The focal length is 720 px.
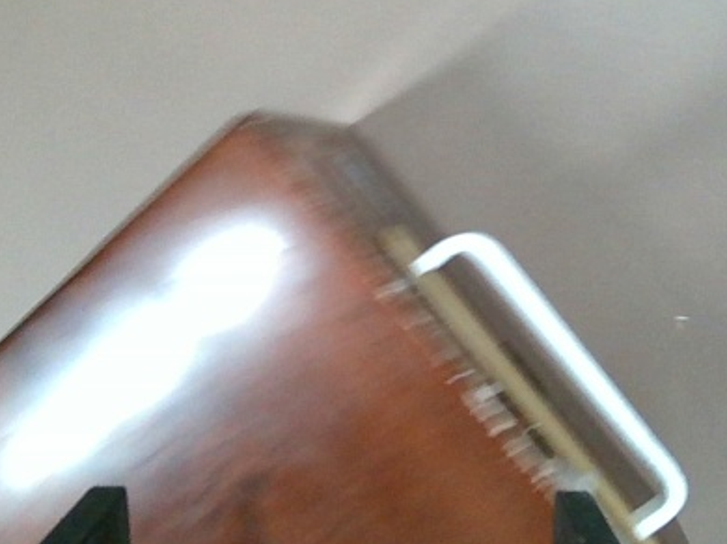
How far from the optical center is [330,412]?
29.1 centimetres

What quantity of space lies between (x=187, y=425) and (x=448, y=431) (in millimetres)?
108

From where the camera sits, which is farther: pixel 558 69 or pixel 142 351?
pixel 558 69

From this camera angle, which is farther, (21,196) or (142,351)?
(21,196)

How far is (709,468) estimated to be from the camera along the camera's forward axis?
1.561ft

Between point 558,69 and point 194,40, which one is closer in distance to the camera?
point 558,69

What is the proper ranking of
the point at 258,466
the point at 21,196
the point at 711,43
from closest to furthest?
1. the point at 258,466
2. the point at 711,43
3. the point at 21,196

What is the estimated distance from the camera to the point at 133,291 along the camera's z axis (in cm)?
29.8

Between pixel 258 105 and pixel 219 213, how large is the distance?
0.228m

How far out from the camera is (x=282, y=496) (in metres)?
0.302

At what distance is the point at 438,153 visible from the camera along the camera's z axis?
47.6 centimetres

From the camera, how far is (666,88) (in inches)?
17.38

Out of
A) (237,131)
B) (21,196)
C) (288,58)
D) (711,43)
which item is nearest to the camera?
(237,131)

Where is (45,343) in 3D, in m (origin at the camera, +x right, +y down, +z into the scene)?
(-0.134, 0.030, 0.309)

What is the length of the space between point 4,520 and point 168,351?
0.386 feet

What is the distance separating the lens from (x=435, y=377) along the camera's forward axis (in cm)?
28.1

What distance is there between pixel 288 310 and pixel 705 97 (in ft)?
1.018

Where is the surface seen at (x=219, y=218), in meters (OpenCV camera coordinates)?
(-0.056, -0.021, 0.285)

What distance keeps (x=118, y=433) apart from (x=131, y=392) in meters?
0.020

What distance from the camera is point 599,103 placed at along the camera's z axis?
0.451 metres

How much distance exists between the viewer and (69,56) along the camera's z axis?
514 millimetres

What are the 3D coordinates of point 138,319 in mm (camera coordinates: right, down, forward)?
(-92, 19, 300)

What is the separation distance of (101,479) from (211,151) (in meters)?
0.151
